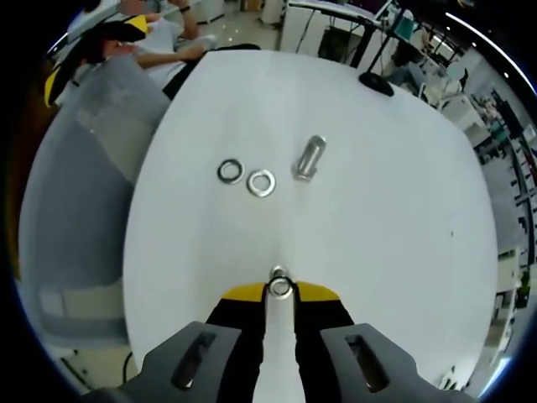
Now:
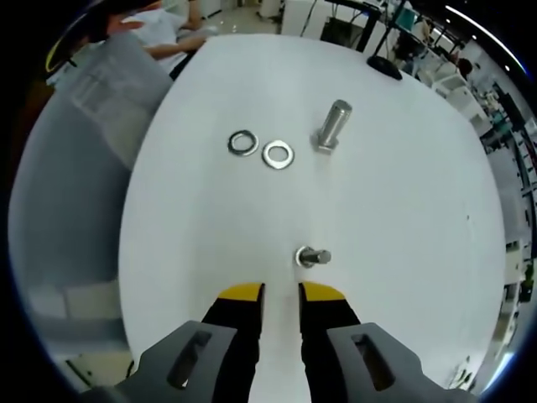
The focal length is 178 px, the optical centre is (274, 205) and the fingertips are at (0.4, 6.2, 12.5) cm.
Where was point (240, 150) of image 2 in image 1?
[228, 179]
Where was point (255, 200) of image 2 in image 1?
[240, 223]
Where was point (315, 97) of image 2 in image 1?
[301, 123]
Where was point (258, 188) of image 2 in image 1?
[243, 213]
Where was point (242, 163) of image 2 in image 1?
[230, 190]
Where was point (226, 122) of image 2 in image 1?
[217, 148]
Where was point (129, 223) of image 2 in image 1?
[133, 236]
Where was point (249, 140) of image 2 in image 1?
[236, 169]
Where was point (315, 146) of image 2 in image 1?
[295, 175]
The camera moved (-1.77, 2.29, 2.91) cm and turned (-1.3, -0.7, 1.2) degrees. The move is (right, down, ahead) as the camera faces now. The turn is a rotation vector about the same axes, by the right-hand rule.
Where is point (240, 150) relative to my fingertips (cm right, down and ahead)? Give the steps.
Same point in image 1: (228, 179)
Lens distortion: small
With the camera's turn undone = (228, 179) rotated by (1.3, 0.7, -1.2) degrees = (230, 176)
Disparity in y = 176 - 150 = 26 px
Pixels from centre = 176 - 205 = -29 px
Depth = (focal length · move down - pixels from centre · move ahead) / disparity = (178 · 2.29 - (-29) · 2.91) / 26 = (407.62 - (-84.39)) / 26 = 492.01 / 26 = 18.9 cm
Right of the camera ≈ -3.7 cm
Down from the camera ≈ -6.1 cm
Offset = (right, down, depth) - fingertips = (-3.7, -6.1, 18.9) - (0.4, 6.2, 12.5) = (-4.1, -12.3, 6.4) cm
If I closed now, would that point be between the fingertips? no
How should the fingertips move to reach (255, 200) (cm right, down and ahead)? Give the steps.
Same point in image 1: (240, 223)
Lens distortion: small
With the camera's turn undone = (240, 223) rotated by (1.3, 0.7, -1.2) degrees = (243, 220)
Disparity in y = 220 - 200 = 20 px
Pixels from centre = 220 - 205 = 15 px
Depth = (focal length · move down - pixels from centre · move ahead) / disparity = (178 · 2.29 - 15 · 2.91) / 20 = (407.62 - 43.65) / 20 = 363.97 / 20 = 18.2 cm
Right of the camera = (x - centre x) · depth / focal length = (255 - 274) · 18.2 / 178 = -1.9 cm
Down from the camera = (y - centre y) · depth / focal length = (200 - 205) · 18.2 / 178 = -0.5 cm
Offset = (right, down, depth) - fingertips = (-1.9, -0.5, 18.2) - (0.4, 6.2, 12.5) = (-2.3, -6.7, 5.7) cm
If I closed now, would that point be between the fingertips? no
